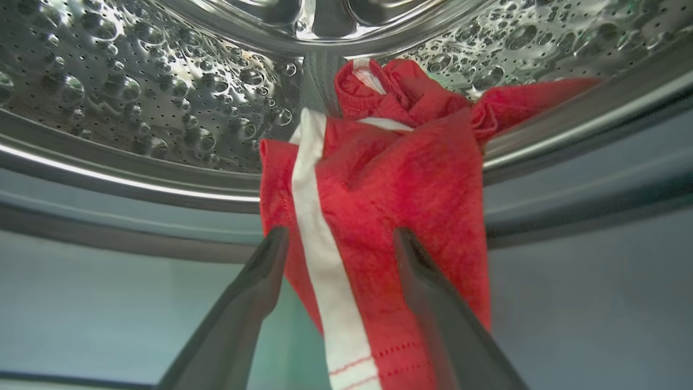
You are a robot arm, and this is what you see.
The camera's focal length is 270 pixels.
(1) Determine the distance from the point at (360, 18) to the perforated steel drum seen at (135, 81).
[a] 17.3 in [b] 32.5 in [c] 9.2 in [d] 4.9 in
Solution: c
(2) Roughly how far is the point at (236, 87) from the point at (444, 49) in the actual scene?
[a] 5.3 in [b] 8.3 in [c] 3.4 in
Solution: b
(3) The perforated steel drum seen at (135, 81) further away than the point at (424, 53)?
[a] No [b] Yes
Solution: a
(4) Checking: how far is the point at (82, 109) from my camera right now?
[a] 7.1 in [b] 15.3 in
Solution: a
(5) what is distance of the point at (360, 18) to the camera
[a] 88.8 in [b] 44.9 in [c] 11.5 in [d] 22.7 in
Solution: c
